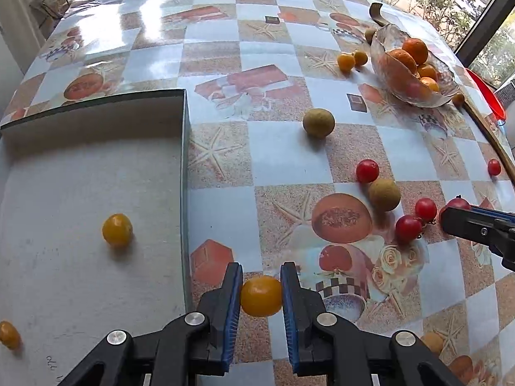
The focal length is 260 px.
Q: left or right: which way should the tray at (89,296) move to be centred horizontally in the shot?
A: Right
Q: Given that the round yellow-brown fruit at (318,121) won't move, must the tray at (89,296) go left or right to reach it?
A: Right
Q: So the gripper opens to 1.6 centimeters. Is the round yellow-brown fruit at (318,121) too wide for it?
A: Yes
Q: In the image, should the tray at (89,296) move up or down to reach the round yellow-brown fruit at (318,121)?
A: Up
